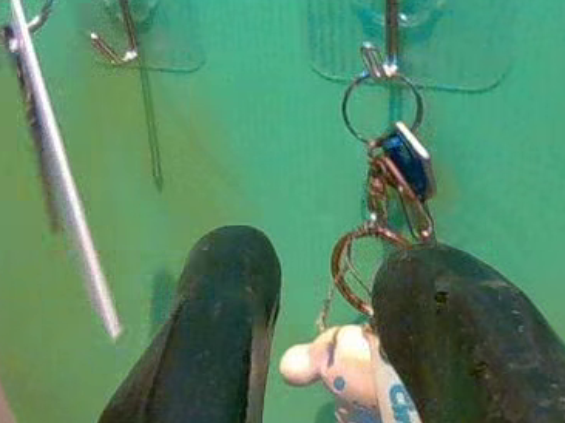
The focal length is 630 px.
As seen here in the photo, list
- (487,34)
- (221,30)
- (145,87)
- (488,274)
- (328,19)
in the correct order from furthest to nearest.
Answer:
(145,87)
(221,30)
(328,19)
(487,34)
(488,274)

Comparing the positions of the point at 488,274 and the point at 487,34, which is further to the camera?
the point at 487,34

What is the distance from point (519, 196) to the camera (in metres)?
0.148

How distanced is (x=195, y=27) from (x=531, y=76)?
3.83 inches

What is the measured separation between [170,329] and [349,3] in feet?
0.349

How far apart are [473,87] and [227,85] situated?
74 millimetres

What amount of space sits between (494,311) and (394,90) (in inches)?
3.65

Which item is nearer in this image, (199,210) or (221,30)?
(221,30)

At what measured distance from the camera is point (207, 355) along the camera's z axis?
0.068m

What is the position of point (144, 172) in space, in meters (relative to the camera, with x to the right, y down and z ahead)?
(-0.050, -0.014, 0.223)

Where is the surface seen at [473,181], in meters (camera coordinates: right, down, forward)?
(0.048, -0.008, 0.153)

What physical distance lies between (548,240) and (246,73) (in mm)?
95

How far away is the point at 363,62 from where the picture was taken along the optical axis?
0.514 ft

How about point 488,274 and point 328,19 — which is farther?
point 328,19

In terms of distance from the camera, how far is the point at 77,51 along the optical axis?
0.707ft

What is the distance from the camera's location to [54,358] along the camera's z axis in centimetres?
34.1

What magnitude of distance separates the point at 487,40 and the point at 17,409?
15.79 inches

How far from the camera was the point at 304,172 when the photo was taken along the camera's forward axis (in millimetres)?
182

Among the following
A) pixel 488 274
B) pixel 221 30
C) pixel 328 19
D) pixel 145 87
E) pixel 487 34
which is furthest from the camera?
pixel 145 87

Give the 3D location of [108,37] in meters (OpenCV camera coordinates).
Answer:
(-0.057, -0.058, 0.204)

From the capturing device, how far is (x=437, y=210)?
0.535 ft

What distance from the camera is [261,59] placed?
0.174m

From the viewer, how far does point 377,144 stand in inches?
6.13
